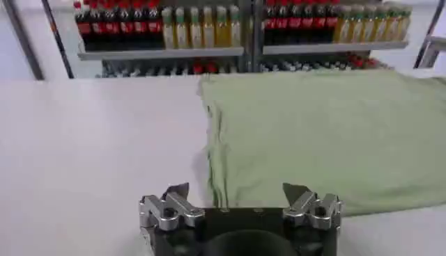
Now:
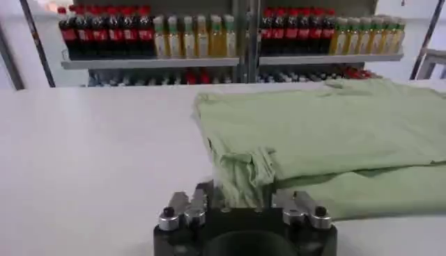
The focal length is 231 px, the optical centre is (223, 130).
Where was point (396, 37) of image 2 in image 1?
[401, 25]
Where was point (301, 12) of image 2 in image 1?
[305, 1]
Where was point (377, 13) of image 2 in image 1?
[384, 1]
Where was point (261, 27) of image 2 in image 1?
[265, 17]
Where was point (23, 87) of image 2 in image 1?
[42, 77]
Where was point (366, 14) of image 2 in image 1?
[371, 1]
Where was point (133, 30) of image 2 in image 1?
[143, 23]
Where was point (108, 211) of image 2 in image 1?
[128, 169]
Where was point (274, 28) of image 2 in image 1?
[277, 18]
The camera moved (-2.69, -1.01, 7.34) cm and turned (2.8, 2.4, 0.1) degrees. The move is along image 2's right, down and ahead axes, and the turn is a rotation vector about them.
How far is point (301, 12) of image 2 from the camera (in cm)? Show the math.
Same point in image 1: (305, 1)
Lens distortion: small
Without the rotation = (305, 1) rotated by (-2.8, -2.4, -0.1) degrees = (292, 17)
Shift in x = 292 - 301 = -9 px, too small to triangulate
Depth by eye ≈ 122.4 cm
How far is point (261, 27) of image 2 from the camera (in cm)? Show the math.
Same point in image 1: (265, 17)
Lens distortion: small
Without the rotation = (265, 17) rotated by (-2.8, -2.4, -0.1) degrees = (254, 31)
Shift in x = 254 - 261 = -7 px, too small to triangulate
Depth by eye ≈ 119.6 cm
